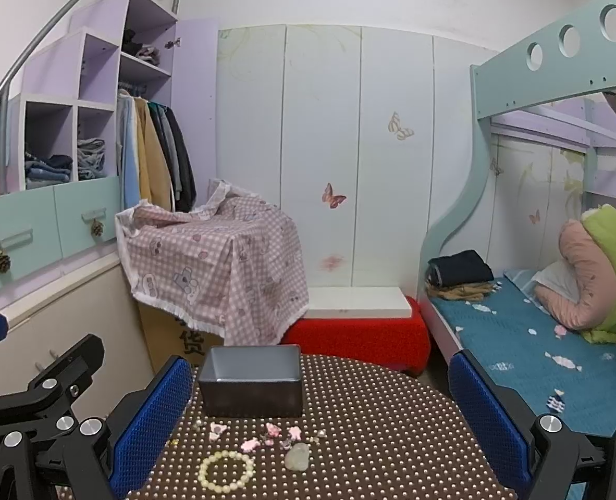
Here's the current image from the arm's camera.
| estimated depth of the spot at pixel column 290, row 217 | 1.6 m |
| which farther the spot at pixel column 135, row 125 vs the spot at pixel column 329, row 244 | the spot at pixel column 329, row 244 |
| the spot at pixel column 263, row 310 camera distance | 1.2 m |
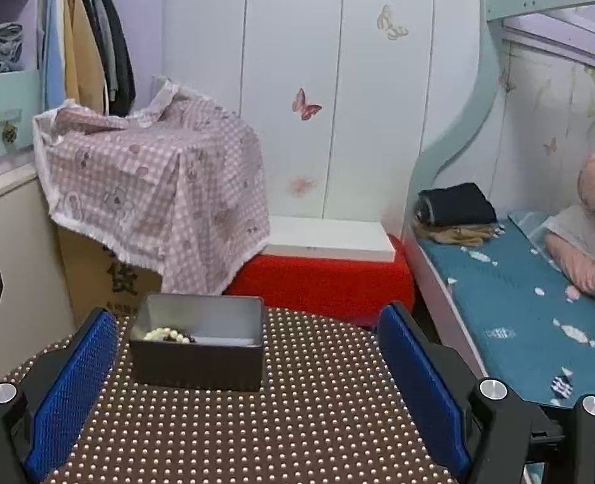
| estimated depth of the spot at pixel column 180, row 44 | 1.5 m |
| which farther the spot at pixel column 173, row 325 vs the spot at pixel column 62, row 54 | the spot at pixel column 62, row 54 |
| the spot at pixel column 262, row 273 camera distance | 1.5 m |
